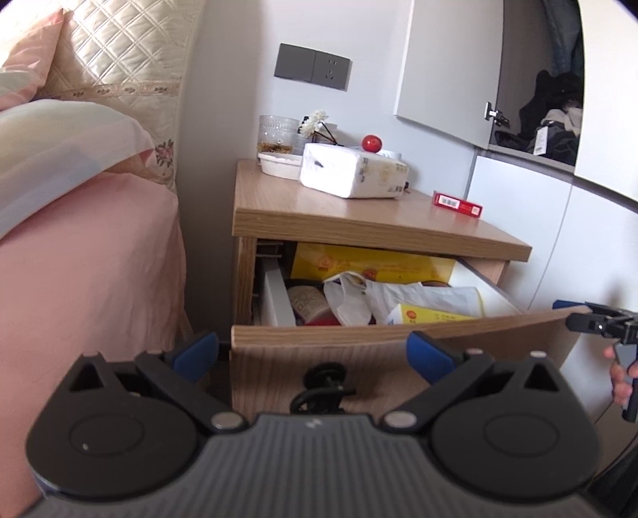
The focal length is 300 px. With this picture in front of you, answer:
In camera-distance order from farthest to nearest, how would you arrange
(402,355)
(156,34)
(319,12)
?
(319,12), (156,34), (402,355)

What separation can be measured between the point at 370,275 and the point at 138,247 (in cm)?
29.9

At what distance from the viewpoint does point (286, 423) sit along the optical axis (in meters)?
0.059

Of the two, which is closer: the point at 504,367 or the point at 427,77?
the point at 504,367

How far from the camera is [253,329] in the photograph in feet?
0.474

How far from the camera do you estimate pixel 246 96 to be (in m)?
0.585

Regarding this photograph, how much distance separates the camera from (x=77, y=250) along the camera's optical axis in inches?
7.19

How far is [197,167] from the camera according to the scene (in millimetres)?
624

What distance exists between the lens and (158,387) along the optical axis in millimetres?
68

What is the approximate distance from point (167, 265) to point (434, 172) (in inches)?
30.36

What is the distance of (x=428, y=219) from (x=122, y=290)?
345mm

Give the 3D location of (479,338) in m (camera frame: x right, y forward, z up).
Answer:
(0.114, 0.178, -0.051)

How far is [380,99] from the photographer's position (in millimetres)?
674

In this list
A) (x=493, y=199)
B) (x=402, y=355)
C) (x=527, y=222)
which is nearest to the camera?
(x=402, y=355)

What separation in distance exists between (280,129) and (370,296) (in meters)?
0.360

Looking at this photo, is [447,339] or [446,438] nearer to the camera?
[446,438]

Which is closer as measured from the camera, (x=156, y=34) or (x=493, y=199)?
(x=156, y=34)

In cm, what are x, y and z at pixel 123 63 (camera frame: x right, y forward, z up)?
(-35.1, 35.6, 36.8)

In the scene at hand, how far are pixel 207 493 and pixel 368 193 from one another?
0.373 m

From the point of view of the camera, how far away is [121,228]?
260mm

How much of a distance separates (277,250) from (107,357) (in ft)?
0.782

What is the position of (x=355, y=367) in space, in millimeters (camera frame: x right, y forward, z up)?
(22, 157, -57)

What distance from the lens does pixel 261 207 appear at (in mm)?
254
